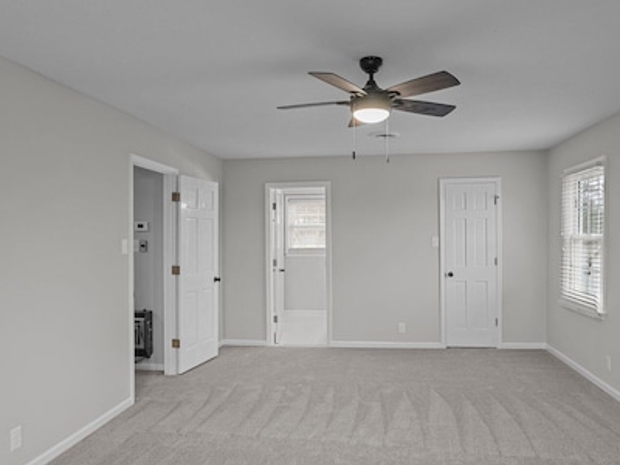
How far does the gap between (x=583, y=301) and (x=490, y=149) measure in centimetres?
203

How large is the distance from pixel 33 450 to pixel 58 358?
0.55 m

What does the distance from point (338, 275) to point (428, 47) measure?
392 centimetres

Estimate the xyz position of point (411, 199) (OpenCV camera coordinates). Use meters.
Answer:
(1.27, -0.41, 6.14)

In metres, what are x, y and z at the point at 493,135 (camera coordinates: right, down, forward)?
(1.87, -0.98, 5.01)

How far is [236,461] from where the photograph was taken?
122 inches

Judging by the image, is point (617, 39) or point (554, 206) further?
point (554, 206)

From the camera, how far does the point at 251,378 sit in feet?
16.2

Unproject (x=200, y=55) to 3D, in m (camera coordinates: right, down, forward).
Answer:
(-0.60, -0.99, 2.86)

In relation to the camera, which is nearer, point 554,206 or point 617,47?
point 617,47

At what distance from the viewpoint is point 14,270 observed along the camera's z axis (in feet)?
9.79

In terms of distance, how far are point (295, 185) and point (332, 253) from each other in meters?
0.98

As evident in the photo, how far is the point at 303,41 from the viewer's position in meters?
2.62

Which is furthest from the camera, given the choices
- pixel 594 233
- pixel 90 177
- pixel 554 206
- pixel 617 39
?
pixel 554 206

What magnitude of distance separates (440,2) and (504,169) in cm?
419

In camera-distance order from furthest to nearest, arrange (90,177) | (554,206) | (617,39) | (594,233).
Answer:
1. (554,206)
2. (594,233)
3. (90,177)
4. (617,39)

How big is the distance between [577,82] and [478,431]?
2491 millimetres

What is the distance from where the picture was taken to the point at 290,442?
338 centimetres

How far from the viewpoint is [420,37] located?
2.56 metres

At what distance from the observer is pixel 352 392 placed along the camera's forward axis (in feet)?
14.5

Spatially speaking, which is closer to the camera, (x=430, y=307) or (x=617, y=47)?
(x=617, y=47)

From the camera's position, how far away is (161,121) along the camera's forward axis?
450cm

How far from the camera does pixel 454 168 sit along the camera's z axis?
19.9 ft
